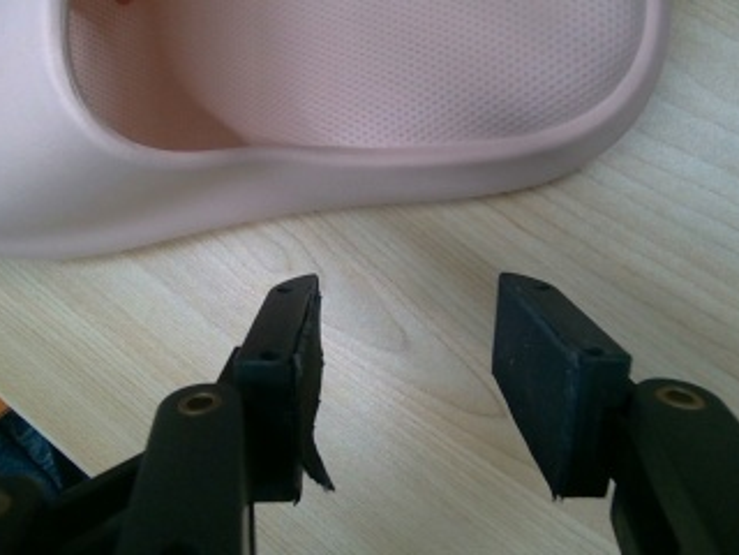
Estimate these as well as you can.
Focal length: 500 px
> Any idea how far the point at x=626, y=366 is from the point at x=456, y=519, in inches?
4.9in.
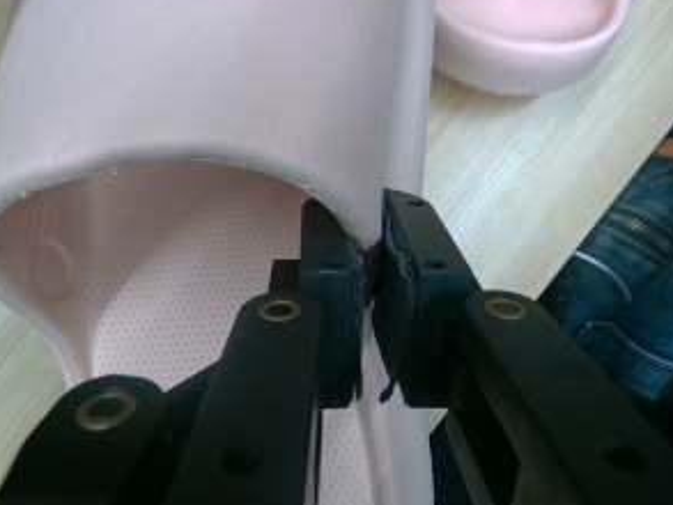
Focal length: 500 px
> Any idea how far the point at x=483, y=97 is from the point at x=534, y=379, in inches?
7.6in.
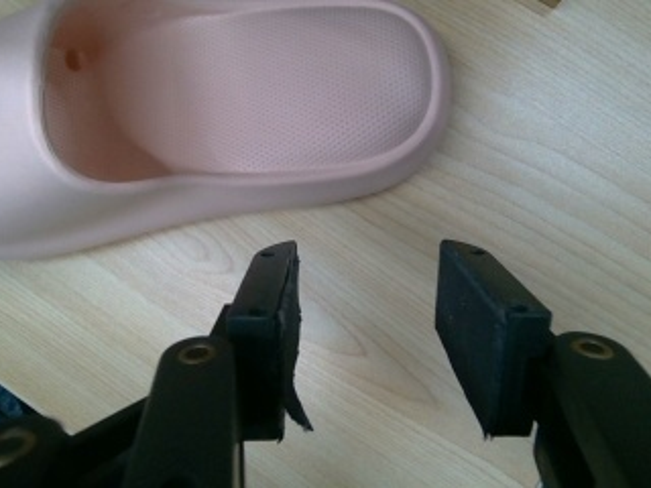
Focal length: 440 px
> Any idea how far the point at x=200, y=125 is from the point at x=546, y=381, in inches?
6.7in.
